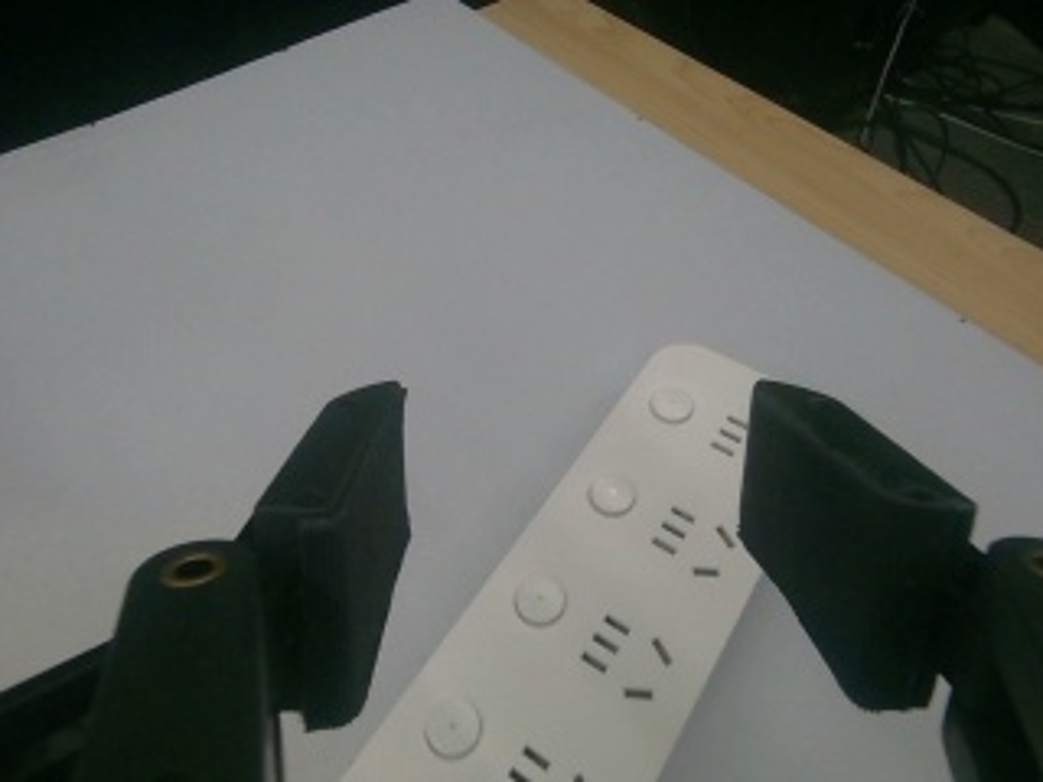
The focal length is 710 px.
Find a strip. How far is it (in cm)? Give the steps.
Location: (591, 601)
Opposite edges: (513, 549), (702, 688)
Size in pixels = √((702 − 513)² + (688 − 549)²) = 235 px
Actual size ≈ 6.6 cm
Depth = focal length × actual size / size in pixels = 710 × 6.6 / 235 = 19.9 cm
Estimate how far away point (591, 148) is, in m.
0.392
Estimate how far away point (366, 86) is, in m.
0.434
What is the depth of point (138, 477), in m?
0.271
